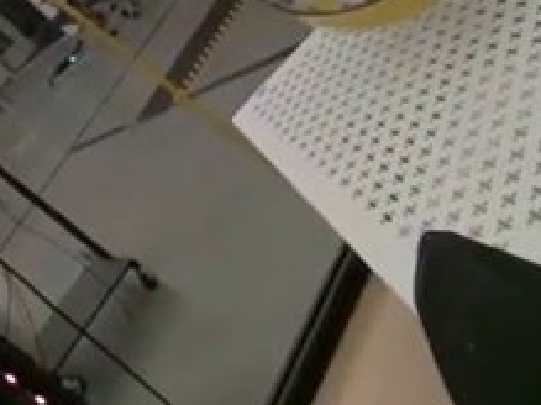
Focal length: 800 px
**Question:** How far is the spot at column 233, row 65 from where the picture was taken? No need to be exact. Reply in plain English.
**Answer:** The camera is separated from the spot at column 233, row 65 by 13 ft.

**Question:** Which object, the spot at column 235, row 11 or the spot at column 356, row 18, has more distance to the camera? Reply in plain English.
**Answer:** Of the spot at column 235, row 11 and the spot at column 356, row 18, the one sitting further away is the spot at column 235, row 11.

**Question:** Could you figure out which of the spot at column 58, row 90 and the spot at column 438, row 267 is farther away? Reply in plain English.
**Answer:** Of the pair the spot at column 58, row 90 and the spot at column 438, row 267, the one farther out is the spot at column 58, row 90.

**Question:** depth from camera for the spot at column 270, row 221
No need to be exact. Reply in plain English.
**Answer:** The camera's distance to the spot at column 270, row 221 comes out to 9 ft.

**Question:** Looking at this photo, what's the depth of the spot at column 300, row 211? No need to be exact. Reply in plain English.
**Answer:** From where the picture was taken, the spot at column 300, row 211 is about 9 ft away.

